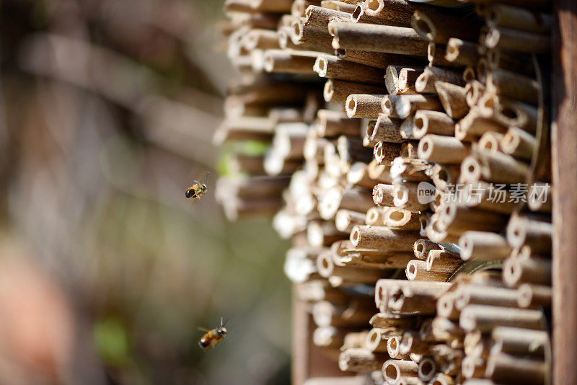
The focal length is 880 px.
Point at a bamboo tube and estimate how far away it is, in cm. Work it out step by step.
Position in the image: (377, 38)
Endpoints: (329, 32), (426, 45)
Size in the image = sqrt((426 - 329)**2 + (45 - 32)**2) = 98 px
Physical size ~ 3.6 cm
Distance from the camera = focal length * physical size / size in the image = 880 * 3.6 / 98 = 32.3 cm
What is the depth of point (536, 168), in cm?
29.0
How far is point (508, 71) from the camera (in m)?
0.29
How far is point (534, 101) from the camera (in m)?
0.29
